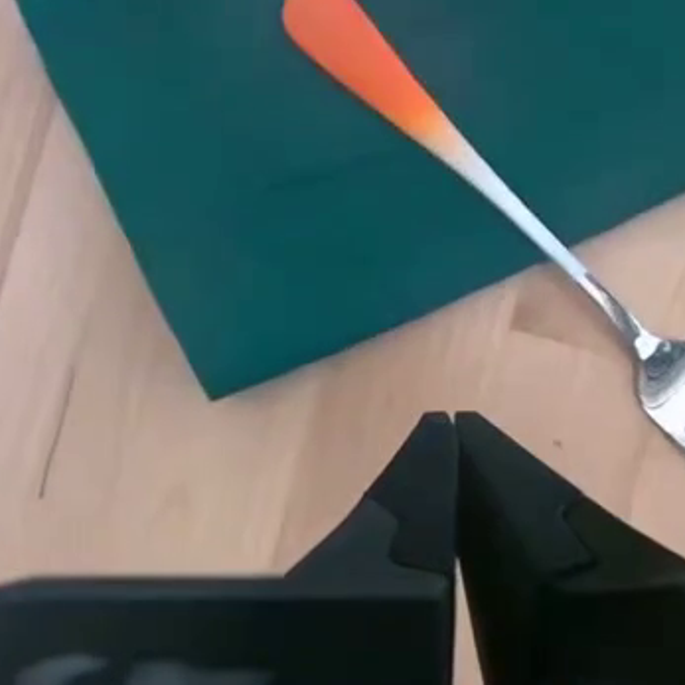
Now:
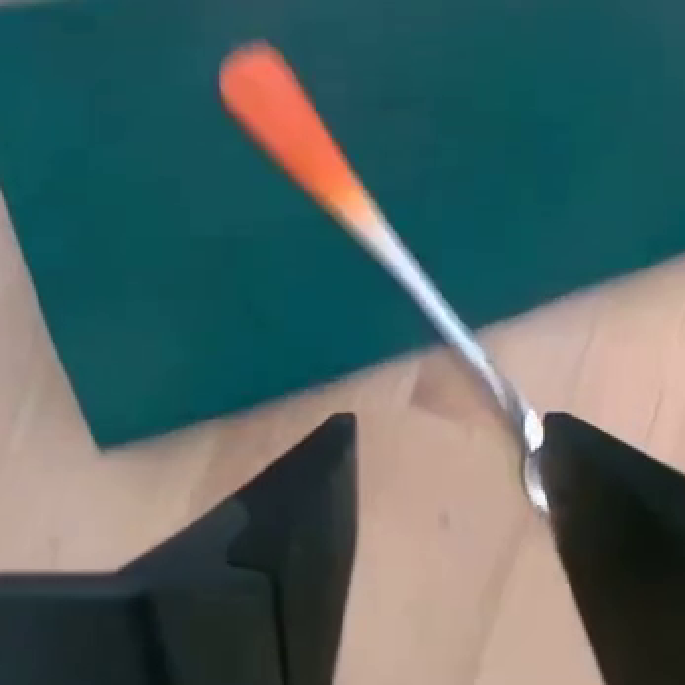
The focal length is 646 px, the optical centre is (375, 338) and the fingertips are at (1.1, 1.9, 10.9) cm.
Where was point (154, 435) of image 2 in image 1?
[262, 382]
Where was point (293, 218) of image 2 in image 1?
[373, 152]
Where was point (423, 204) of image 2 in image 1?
[507, 120]
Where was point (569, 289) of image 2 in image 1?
[676, 191]
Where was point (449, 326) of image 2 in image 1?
[546, 246]
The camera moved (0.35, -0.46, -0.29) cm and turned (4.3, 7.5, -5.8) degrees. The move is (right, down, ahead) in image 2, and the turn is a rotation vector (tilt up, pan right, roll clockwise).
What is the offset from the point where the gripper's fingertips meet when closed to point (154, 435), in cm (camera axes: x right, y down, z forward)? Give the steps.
Match in image 1: (262, 382)
Lens distortion: small
Without the rotation = (262, 382) rotated by (-4.3, -7.5, 5.8) degrees = (165, 417)
Parallax in y = 417 - 435 = -18 px
Pixels from centre = 417 - 338 = 79 px
Depth = (focal length * move down - pixels from centre * move ahead) / parallax = (646 * (-0.46) - 79 * (-0.29)) / (-18) = (-297.16 - (-22.91)) / (-18) = -274.25 / (-18) = 15.2 cm
Right of the camera = (x - centre x) * depth / focal length = (154 - 375) * 15.2 / 646 = -5.2 cm
Down from the camera = (y - centre y) * depth / focal length = (435 - 338) * 15.2 / 646 = 2.3 cm
From the fingertips = (right, down, depth) - fingertips = (-5.2, 2.3, 15.2) - (1.1, 1.9, 10.9) = (-6.3, 0.4, 4.3) cm
Between the fingers? no
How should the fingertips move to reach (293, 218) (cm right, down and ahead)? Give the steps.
Match in image 1: (373, 152)
Lens distortion: small
Without the rotation = (373, 152) rotated by (-4.3, -7.5, 5.8) degrees = (305, 199)
Parallax in y = 199 - 218 = -19 px
Pixels from centre = 199 - 338 = -139 px
Depth = (focal length * move down - pixels from centre * move ahead) / parallax = (646 * (-0.46) - (-139) * (-0.29)) / (-19) = (-297.16 - 40.31) / (-19) = -337.47 / (-19) = 17.8 cm
Right of the camera = (x - centre x) * depth / focal length = (293 - 375) * 17.8 / 646 = -2.3 cm
Down from the camera = (y - centre y) * depth / focal length = (218 - 338) * 17.8 / 646 = -3.3 cm
From the fingertips = (right, down, depth) - fingertips = (-2.3, -3.3, 17.8) - (1.1, 1.9, 10.9) = (-3.4, -5.2, 6.9) cm
Between the fingers? no
